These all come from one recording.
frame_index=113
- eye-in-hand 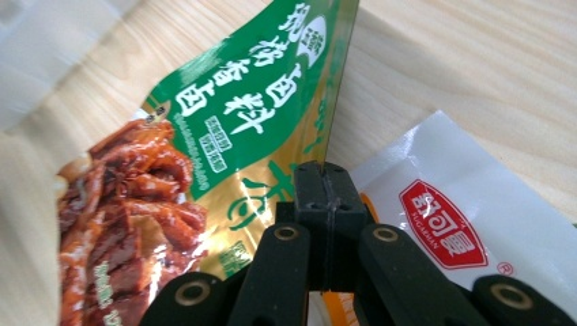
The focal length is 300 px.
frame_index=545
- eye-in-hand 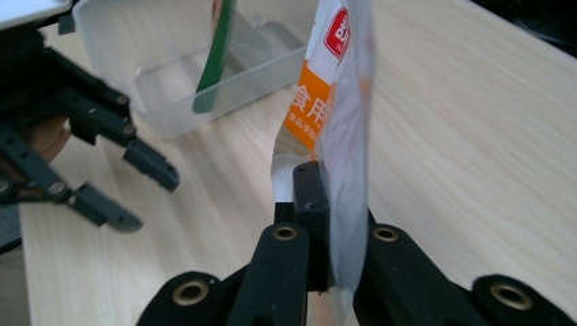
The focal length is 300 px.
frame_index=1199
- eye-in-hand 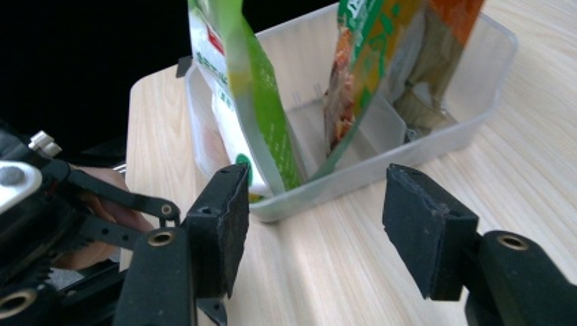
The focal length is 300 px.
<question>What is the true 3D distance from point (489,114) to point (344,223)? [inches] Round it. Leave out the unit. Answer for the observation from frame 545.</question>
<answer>12</answer>
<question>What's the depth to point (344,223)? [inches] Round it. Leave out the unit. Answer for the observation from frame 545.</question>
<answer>3</answer>
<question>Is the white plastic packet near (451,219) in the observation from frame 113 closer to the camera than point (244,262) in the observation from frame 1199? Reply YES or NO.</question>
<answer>YES</answer>
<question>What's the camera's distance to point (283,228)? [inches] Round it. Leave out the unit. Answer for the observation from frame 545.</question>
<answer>3</answer>
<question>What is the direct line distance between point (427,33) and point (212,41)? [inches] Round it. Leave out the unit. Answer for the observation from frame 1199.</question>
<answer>6</answer>
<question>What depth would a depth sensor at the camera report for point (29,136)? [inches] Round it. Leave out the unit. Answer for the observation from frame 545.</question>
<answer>7</answer>
